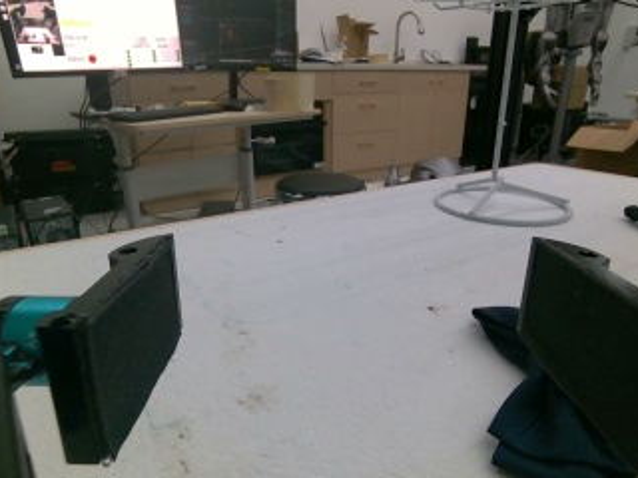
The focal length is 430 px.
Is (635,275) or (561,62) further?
(561,62)

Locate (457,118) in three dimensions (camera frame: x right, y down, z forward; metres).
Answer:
(1.110, -0.970, 3.491)

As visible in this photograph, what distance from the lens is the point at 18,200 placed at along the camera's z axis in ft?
7.78

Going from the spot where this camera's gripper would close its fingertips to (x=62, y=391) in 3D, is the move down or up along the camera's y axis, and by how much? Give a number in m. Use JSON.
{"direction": "down", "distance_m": 0.016}

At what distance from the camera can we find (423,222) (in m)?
0.42

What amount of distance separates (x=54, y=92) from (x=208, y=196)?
1.17 metres

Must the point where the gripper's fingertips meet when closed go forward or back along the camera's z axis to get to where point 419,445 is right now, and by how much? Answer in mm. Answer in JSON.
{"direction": "forward", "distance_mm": 52}

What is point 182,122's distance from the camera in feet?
4.59

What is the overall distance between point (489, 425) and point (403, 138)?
3301mm

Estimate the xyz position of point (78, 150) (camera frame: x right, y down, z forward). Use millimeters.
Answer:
(-1358, -502, 2383)

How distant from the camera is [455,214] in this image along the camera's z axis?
436mm

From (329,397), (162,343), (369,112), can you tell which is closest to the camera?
(162,343)

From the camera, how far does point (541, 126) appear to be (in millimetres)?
3513

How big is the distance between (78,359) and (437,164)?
2.65 m

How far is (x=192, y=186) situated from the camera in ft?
6.47

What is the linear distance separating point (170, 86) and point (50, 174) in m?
0.84

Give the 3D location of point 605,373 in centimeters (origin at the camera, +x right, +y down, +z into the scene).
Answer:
(4.9, 2.3, 7.5)

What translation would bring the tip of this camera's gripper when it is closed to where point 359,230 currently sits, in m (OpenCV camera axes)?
(0.030, -0.014, 0.283)

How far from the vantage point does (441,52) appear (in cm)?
356.1

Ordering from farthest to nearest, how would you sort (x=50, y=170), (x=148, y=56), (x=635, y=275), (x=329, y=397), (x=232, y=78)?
(x=50, y=170) > (x=232, y=78) > (x=148, y=56) > (x=635, y=275) > (x=329, y=397)

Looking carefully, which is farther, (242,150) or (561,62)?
(561,62)

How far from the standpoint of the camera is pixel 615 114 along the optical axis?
376.7 centimetres

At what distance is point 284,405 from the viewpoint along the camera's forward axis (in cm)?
18.5

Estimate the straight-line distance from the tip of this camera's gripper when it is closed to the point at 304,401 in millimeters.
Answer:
99

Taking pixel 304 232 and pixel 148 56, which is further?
pixel 148 56

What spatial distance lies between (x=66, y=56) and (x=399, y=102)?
7.606 feet

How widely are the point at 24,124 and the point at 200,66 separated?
156.0cm
